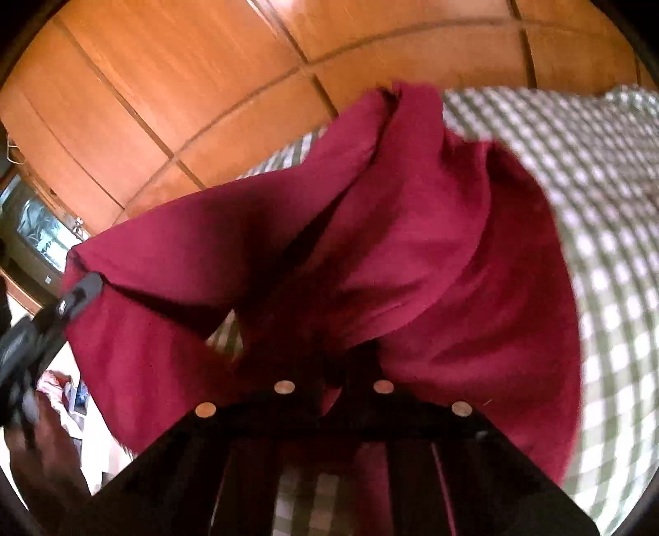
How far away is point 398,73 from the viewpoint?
330 millimetres

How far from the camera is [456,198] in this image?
157 mm

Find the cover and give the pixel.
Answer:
(609, 206)

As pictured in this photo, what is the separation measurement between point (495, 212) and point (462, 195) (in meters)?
0.037

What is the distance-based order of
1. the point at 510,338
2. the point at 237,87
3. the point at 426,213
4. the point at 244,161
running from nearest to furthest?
the point at 510,338 < the point at 426,213 < the point at 237,87 < the point at 244,161

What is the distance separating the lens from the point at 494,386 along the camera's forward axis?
0.371 ft

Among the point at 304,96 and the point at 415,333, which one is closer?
the point at 415,333

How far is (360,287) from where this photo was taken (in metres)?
0.152

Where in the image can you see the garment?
(412,231)

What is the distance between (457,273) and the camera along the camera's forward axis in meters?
0.141

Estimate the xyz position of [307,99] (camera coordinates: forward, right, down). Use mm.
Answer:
(402, -42, -338)

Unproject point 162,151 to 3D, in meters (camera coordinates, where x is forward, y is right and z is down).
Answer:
(0.507, -0.439, -0.332)

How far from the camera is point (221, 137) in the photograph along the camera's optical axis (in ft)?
1.589

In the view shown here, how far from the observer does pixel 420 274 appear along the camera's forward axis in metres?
0.143

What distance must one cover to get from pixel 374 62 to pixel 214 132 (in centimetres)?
37.4

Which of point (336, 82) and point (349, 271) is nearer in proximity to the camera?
point (349, 271)

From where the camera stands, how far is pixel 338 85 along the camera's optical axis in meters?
0.369

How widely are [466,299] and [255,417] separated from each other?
0.449 feet

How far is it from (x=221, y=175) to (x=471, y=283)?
0.625 metres
